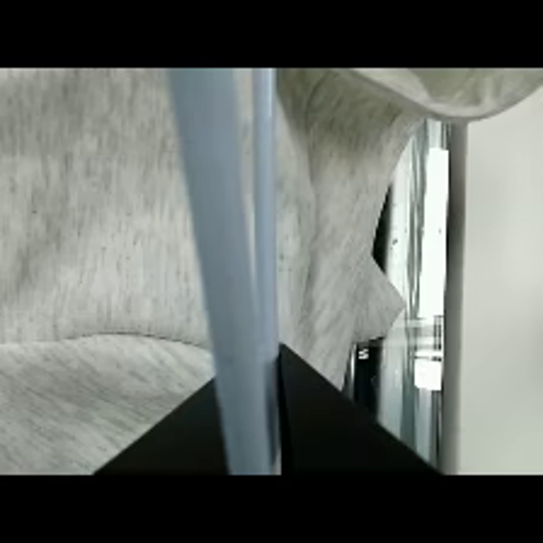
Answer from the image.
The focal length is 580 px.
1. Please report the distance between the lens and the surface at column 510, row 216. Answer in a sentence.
The distance from the camera to the surface at column 510, row 216 is 34.6 cm.
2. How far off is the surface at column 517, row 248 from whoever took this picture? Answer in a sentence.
From the lens, the surface at column 517, row 248 is about 34.4 cm away.
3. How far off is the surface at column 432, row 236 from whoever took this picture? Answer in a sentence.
The camera depth at the surface at column 432, row 236 is 33.3 cm.
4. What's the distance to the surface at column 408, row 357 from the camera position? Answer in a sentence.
Looking through the camera, the surface at column 408, row 357 is about 31.7 cm away.
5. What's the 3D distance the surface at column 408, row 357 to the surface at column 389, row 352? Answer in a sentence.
Going straight from the surface at column 408, row 357 to the surface at column 389, row 352 covers 1.2 cm.
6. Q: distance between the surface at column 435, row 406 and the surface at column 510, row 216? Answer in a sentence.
The direct distance between the surface at column 435, row 406 and the surface at column 510, row 216 works out to 12.3 cm.
